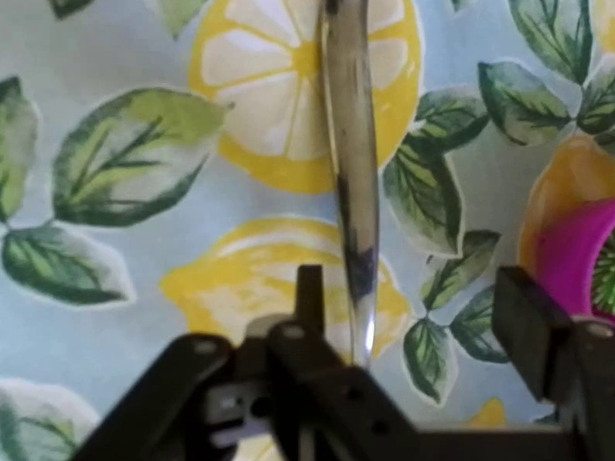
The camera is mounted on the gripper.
**hey which is further back, the surface at column 594, row 189 or the surface at column 339, row 367
a. the surface at column 594, row 189
b. the surface at column 339, row 367**
a

**what is distance of the surface at column 68, row 403 to the camera
a. 28.7 cm
b. 16.7 cm**
b

**Between the surface at column 577, row 104 and the surface at column 549, row 343, which is at greater depth?
a. the surface at column 577, row 104
b. the surface at column 549, row 343**
a

**Checking: how far is the surface at column 382, row 165 from my camera right now?
a. 19.1 cm
b. 4.1 cm
c. 8.9 cm
d. 1.9 cm**
a

**Tell me how far into the scene the surface at column 167, row 57 sits, measured from the camera.
a. 9.2 cm
b. 5.2 cm
c. 16.0 cm**
c

**How much distance lies between the surface at column 549, row 343 and the surface at column 339, row 367, point to point?
a. 11.8 cm
b. 5.7 cm**
b

